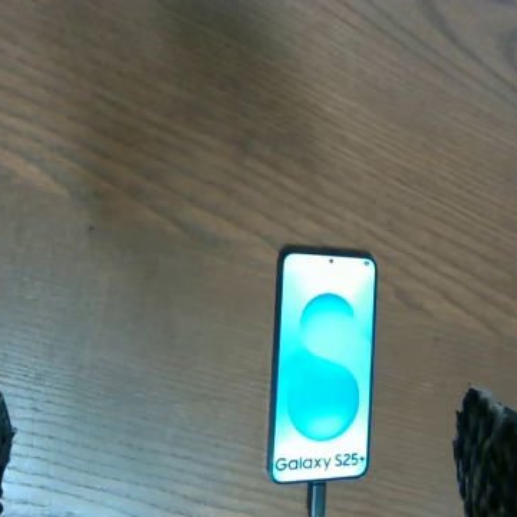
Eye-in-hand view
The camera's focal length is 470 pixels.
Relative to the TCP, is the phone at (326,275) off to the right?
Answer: yes
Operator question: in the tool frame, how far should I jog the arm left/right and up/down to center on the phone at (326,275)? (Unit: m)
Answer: To center the phone at (326,275) on the tool axis, the gripper moves 0.059 m to the right and 0.080 m down.
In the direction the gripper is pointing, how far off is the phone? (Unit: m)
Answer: The axial distance from the jaws to the phone is 0.216 m.
